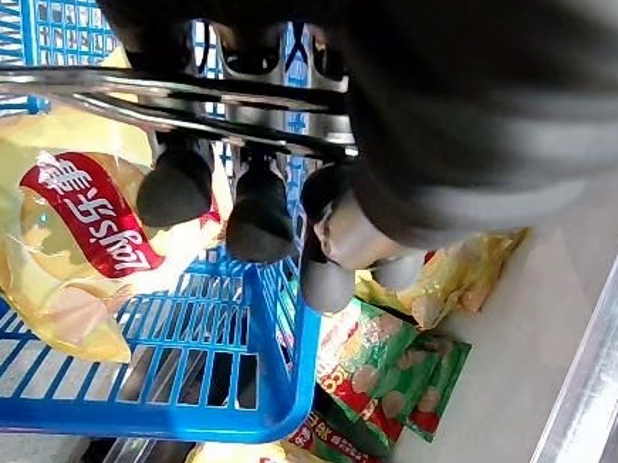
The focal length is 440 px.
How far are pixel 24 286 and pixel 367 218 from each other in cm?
17.1

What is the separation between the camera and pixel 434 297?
65.9 centimetres

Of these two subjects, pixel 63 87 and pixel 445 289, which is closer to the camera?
pixel 63 87

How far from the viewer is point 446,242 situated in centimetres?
8.5

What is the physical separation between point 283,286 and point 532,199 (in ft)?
0.740

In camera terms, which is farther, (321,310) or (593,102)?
(321,310)

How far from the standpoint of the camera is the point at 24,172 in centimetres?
18.6

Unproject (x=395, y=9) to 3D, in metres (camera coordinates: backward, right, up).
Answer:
(-0.057, 0.010, 0.026)

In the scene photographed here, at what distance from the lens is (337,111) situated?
0.114 metres

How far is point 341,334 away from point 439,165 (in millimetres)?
602

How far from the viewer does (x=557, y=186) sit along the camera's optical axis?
66 mm

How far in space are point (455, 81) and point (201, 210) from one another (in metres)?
0.085

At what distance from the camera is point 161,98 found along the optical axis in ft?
0.361

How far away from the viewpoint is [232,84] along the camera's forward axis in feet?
0.349

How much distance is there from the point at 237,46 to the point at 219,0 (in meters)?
0.025

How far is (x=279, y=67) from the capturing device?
112mm

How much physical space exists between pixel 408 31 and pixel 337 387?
2.059 ft

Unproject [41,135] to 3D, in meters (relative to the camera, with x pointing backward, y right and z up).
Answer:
(-0.192, -0.119, 0.043)

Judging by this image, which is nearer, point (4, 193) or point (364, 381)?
point (4, 193)

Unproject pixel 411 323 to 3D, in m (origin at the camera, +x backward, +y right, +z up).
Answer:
(-0.679, 0.154, -0.142)

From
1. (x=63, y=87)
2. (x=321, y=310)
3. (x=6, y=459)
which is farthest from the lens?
(x=6, y=459)

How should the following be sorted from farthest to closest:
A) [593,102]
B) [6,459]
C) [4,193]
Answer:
1. [6,459]
2. [4,193]
3. [593,102]

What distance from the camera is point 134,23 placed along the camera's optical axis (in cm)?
8.6
